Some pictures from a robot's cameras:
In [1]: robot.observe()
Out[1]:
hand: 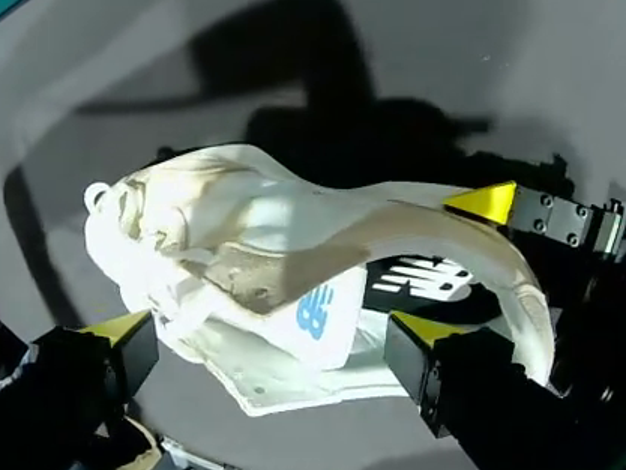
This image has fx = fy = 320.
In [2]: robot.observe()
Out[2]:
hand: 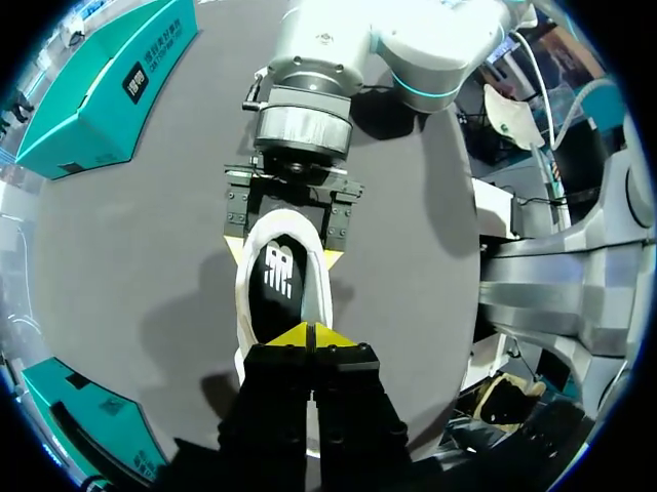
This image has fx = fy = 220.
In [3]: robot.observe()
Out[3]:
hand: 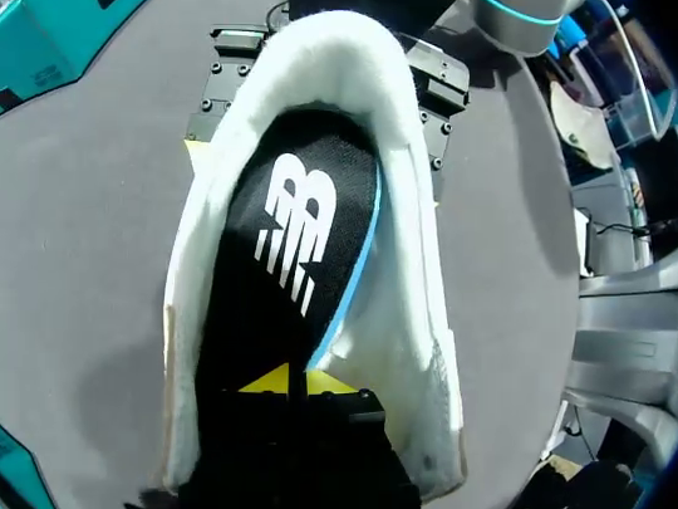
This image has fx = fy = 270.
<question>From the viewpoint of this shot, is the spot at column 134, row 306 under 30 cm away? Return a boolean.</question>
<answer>True</answer>
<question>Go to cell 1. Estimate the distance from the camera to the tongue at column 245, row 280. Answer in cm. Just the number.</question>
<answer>11.4</answer>
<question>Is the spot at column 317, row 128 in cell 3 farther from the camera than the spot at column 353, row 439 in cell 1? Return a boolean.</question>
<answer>False</answer>
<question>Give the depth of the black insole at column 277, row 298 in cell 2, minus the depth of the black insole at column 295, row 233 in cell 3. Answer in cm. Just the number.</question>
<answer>12.5</answer>
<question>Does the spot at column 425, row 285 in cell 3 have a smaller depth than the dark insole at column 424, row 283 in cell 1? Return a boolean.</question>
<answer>True</answer>
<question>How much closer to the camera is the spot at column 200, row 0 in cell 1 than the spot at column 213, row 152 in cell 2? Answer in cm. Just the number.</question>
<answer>8.1</answer>
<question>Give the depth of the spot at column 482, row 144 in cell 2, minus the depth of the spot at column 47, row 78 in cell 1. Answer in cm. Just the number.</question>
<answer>123.1</answer>
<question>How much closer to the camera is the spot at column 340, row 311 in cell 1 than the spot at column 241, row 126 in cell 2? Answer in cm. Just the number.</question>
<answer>13.9</answer>
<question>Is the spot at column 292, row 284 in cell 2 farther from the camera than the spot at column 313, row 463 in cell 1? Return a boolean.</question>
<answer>False</answer>
